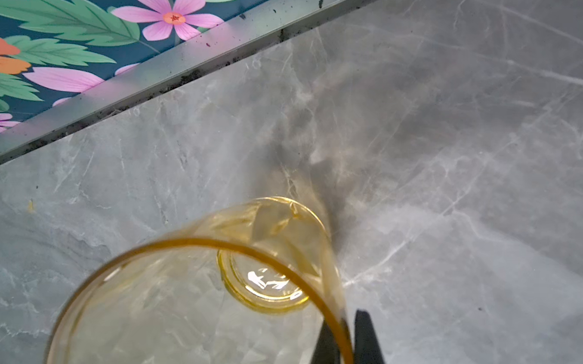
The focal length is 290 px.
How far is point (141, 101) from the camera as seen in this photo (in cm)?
26.0

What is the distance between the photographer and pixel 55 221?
293 millimetres

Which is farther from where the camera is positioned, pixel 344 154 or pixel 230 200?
pixel 230 200

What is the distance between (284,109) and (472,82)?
0.349 feet

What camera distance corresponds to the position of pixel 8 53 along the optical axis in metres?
0.23

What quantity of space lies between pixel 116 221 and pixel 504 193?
0.888 ft

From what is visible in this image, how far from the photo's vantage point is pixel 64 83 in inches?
10.97

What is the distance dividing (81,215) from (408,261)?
0.27m

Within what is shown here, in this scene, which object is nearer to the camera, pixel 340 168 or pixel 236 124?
pixel 340 168

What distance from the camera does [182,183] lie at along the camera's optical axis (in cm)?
22.3

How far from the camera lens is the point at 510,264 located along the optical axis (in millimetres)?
128

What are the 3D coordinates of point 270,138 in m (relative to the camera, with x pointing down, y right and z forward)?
(-0.026, -0.011, 0.186)

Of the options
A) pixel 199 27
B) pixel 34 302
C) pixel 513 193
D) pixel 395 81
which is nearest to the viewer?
pixel 513 193

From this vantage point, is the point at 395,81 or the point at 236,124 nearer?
the point at 395,81

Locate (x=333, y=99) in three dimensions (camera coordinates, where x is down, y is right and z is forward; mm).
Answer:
(-45, 26, 164)

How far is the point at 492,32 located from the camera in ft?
0.40

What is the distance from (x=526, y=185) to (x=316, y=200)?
0.11m

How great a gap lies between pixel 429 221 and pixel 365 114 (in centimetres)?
6.4

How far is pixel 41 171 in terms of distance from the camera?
0.30 m

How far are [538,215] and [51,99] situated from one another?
0.39m

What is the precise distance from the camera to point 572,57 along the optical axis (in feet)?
0.35

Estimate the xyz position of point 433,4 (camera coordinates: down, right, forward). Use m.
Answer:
(-0.086, 0.073, 0.135)

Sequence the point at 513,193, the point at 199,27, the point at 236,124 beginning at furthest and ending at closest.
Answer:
the point at 199,27
the point at 236,124
the point at 513,193
